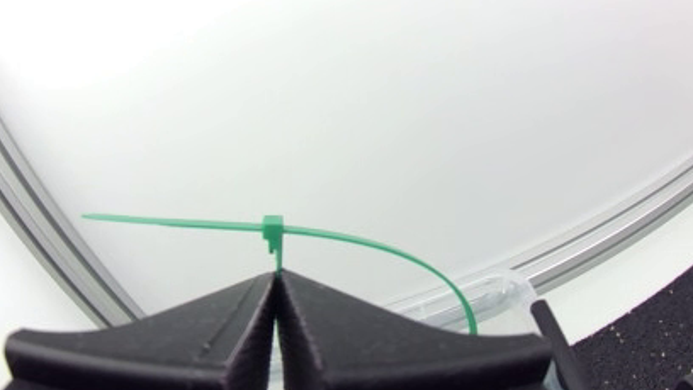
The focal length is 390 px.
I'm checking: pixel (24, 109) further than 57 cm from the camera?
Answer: No
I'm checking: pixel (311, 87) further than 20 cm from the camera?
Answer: Yes
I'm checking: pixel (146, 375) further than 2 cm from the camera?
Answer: Yes
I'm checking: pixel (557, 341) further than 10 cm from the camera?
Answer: Yes
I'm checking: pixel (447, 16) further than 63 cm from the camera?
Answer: No
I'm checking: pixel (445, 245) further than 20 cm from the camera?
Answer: Yes
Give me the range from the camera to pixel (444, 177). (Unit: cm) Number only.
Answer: 35.4
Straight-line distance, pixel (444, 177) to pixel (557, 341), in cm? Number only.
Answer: 20.4
